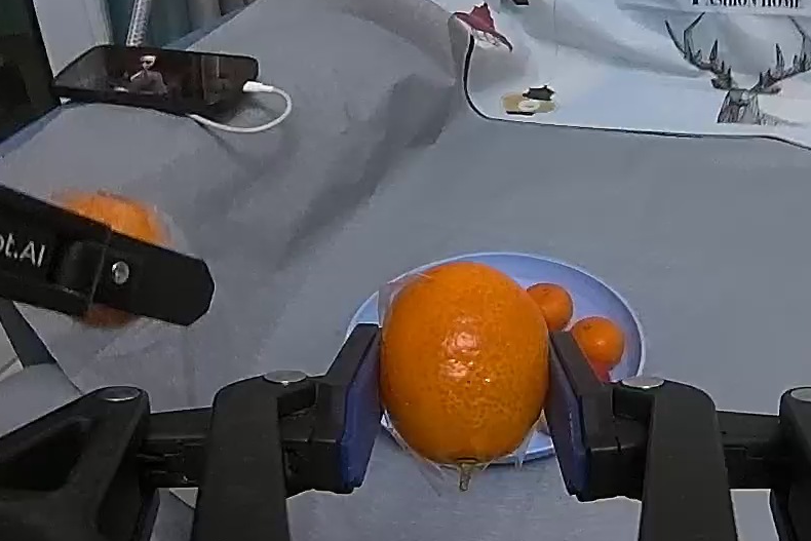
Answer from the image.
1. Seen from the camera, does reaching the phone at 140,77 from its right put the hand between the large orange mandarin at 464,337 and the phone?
Yes
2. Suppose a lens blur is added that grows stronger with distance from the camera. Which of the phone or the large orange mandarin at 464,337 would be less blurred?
The large orange mandarin
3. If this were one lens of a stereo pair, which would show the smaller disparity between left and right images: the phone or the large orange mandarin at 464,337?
The phone
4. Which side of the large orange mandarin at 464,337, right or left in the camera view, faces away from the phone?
Right
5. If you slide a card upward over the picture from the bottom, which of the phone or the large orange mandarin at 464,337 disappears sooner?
The large orange mandarin
